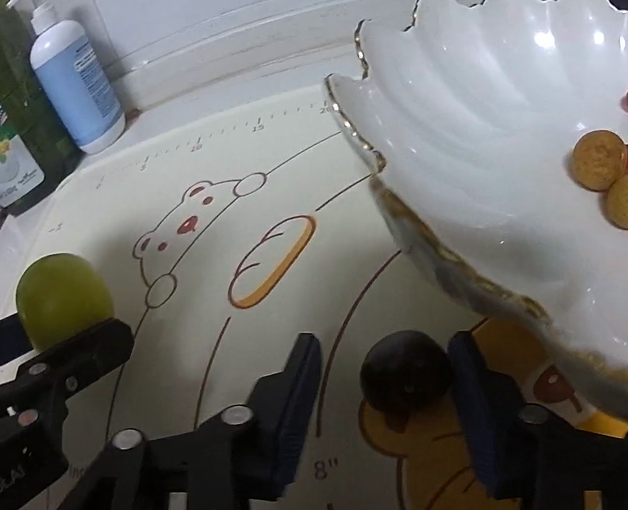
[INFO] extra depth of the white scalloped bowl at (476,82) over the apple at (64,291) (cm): 6.2
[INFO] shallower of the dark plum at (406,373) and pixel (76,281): dark plum at (406,373)
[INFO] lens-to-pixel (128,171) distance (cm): 27.8
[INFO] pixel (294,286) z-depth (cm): 16.2
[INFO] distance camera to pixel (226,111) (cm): 29.2
